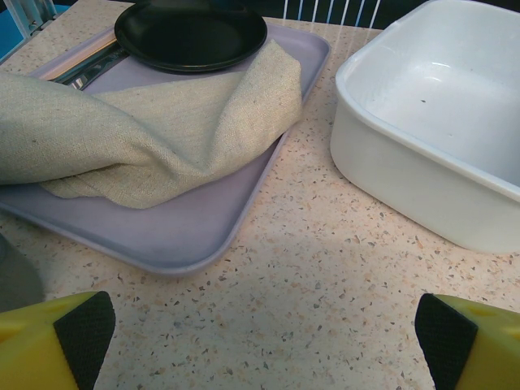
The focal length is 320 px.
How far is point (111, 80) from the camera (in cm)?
29.4
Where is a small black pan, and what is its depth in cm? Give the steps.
Location: (192, 34)
Opposite edges: (116, 36), (266, 36)
Size in the image = 266 - 116 = 150 px
Real size ≈ 14.9 cm
Depth = focal length · real size / size in the image = 320 · 14.9 / 150 = 31.8 cm
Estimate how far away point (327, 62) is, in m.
0.34
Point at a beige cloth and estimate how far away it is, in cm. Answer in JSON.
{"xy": [162, 129], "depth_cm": 23.7}
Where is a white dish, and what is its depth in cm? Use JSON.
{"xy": [439, 138], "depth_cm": 26.5}
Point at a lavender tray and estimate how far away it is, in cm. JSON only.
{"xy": [187, 236], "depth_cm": 18.5}
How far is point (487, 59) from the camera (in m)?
0.30
